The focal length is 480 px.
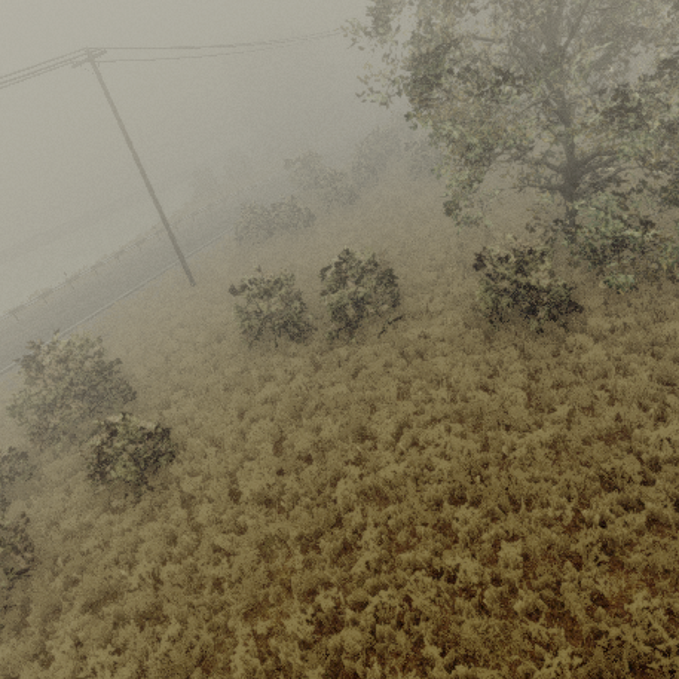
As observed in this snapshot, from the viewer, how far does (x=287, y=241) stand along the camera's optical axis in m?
27.0

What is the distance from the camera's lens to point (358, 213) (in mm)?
28971

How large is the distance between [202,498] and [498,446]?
733cm

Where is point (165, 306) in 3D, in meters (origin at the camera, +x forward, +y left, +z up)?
(24.00, 8.77, 1.75)

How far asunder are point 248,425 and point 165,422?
3144mm

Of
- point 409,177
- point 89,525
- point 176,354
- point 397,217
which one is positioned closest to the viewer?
point 89,525

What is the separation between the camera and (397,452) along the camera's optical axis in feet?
37.6

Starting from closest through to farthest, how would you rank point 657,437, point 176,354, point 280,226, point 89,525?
point 657,437
point 89,525
point 176,354
point 280,226

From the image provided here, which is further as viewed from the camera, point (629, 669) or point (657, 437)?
point (657, 437)

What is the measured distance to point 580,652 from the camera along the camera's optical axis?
7207 millimetres

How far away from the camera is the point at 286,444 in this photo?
13.1m

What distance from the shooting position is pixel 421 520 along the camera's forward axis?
32.8ft

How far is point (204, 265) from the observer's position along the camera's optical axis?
2882 cm

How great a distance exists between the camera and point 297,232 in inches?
1132

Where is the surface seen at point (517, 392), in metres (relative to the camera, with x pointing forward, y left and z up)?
(11.54, -4.27, -1.23)

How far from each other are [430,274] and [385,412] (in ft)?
24.6

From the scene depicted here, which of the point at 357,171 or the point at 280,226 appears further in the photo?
the point at 357,171

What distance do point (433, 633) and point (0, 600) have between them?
985 centimetres

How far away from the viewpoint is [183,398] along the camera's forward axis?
1634cm

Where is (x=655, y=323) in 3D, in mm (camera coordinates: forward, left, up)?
(11993, -8014, 460)

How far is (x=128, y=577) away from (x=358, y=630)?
5.10 metres

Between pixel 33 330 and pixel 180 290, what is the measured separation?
9.38 m

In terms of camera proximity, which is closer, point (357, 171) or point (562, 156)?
point (562, 156)
